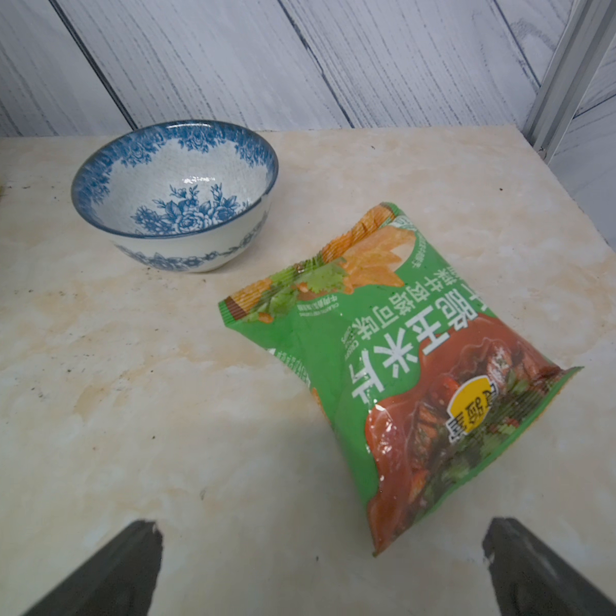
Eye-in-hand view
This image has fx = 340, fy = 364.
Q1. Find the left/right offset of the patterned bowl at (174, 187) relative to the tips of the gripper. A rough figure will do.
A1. 11 cm to the left or so.

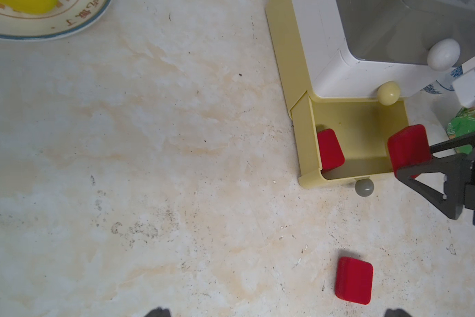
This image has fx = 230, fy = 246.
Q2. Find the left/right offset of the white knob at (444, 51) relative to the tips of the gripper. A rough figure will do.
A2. 18 cm to the right or so.

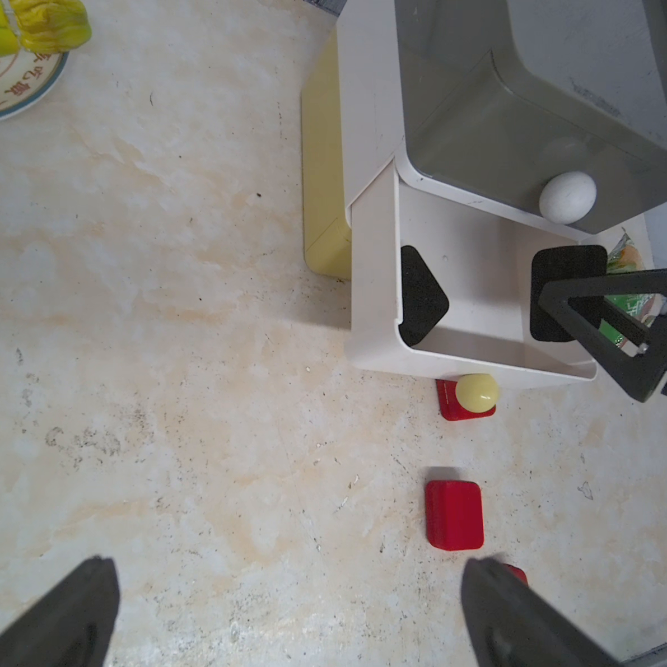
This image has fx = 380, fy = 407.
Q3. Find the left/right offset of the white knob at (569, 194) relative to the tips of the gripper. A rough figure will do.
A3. 17 cm to the right or so.

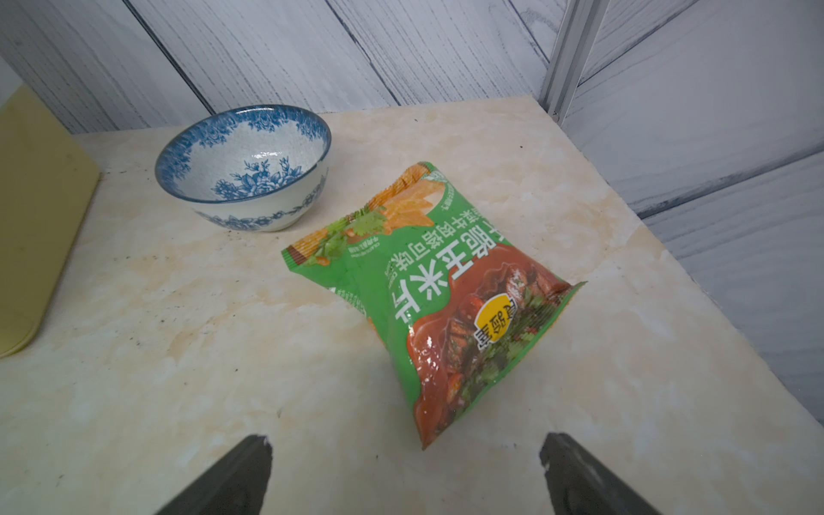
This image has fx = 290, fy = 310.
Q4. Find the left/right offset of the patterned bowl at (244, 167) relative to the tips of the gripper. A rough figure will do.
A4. 14 cm to the left or so.

